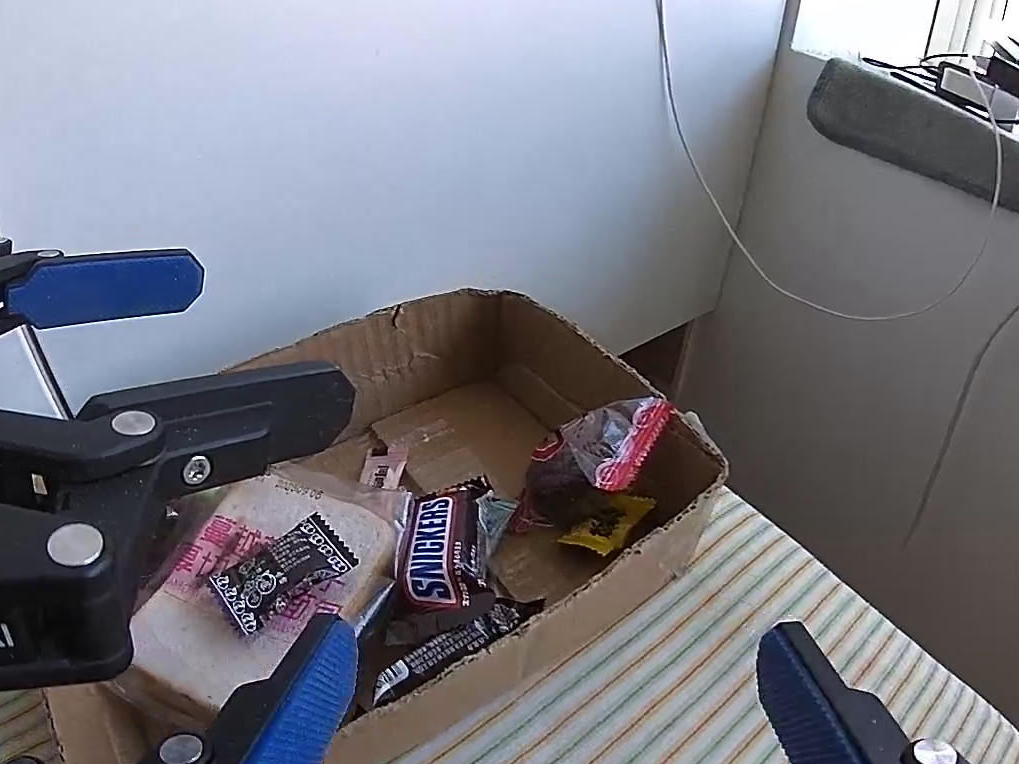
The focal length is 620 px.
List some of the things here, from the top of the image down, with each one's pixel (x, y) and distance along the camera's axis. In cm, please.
- red plastic snack bag: [606, 448], 23.5 cm
- yellow snack packet: [607, 530], 26.0 cm
- black candy wrapper: [309, 554], 20.2 cm
- black candy wrapper: [441, 579], 20.5 cm
- packaged white bread: [191, 653], 17.7 cm
- black candy wrapper: [427, 660], 18.9 cm

